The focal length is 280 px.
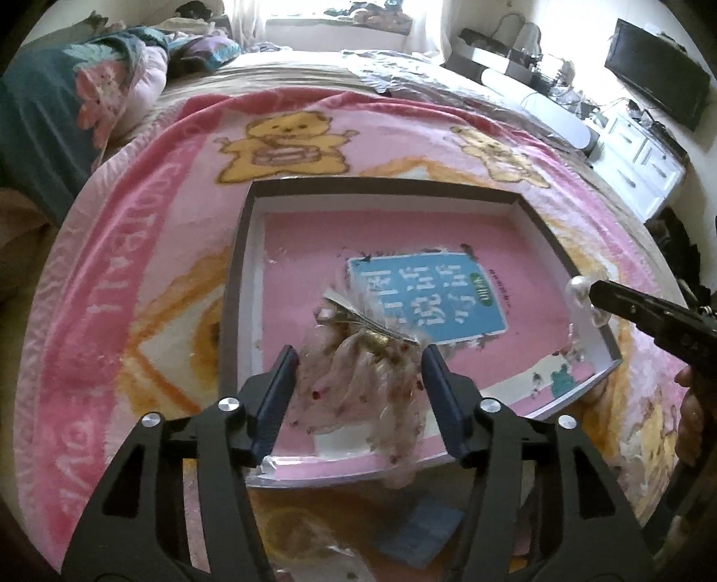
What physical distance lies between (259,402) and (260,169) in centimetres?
28.8

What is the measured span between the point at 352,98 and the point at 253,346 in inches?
19.86

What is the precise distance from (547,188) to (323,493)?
54.1 cm

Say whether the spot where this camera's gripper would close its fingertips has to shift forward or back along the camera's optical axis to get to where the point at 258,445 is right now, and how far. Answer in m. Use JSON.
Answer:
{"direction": "back", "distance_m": 0.067}

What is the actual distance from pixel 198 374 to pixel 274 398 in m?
0.107

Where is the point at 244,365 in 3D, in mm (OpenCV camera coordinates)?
(-67, 47, 148)

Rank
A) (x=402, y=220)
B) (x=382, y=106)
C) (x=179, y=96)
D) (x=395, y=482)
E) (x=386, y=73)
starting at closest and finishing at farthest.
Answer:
(x=395, y=482) → (x=402, y=220) → (x=382, y=106) → (x=179, y=96) → (x=386, y=73)

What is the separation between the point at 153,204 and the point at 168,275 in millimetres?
116

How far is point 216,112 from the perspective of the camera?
0.354m

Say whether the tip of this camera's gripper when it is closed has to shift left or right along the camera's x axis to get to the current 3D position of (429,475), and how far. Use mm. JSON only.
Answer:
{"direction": "right", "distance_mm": 43}

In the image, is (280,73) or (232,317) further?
(280,73)

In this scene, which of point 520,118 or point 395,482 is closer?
point 395,482

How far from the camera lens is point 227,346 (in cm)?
13.4

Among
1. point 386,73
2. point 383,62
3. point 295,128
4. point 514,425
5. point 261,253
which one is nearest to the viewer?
point 514,425

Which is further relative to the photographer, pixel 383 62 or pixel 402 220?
pixel 383 62

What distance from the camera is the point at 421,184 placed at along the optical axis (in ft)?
0.838

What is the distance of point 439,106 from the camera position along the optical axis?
49.8 centimetres

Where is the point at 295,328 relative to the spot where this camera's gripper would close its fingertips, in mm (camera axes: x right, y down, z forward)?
(-42, -6, 51)

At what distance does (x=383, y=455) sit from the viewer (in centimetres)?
11.0

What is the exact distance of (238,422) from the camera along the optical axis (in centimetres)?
6.8

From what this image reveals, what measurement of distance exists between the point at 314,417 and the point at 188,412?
0.281ft

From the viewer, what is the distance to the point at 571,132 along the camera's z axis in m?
1.099

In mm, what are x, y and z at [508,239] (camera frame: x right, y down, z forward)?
(169, -51, 275)

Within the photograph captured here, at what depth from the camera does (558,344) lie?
0.657ft

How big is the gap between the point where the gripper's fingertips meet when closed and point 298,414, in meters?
0.047

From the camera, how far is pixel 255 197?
22.4 cm

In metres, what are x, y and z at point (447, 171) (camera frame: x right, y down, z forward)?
(0.124, -0.159, 0.347)
